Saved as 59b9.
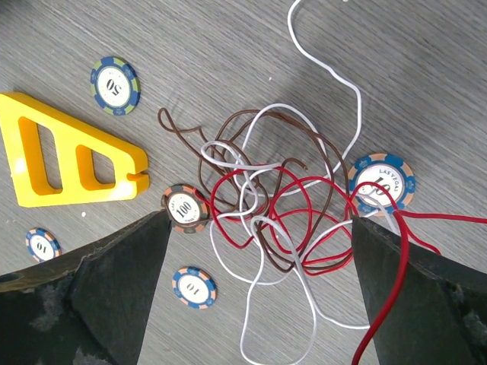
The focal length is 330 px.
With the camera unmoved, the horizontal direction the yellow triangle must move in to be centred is right.
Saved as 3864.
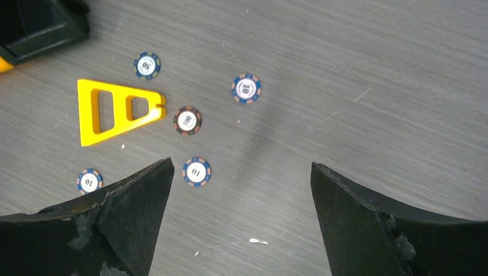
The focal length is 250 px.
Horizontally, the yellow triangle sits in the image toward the left.
